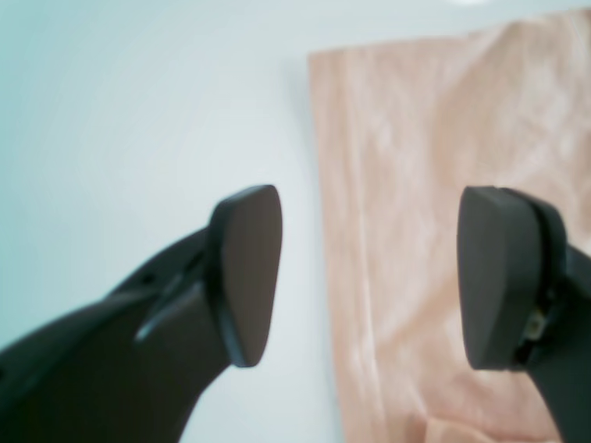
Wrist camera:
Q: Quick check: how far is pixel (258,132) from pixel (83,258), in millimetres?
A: 115
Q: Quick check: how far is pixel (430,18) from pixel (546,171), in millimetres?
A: 94
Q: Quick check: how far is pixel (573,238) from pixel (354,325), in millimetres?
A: 102
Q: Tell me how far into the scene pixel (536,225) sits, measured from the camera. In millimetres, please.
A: 76
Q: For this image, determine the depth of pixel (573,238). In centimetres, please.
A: 16.0
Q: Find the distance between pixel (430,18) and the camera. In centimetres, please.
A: 20.2
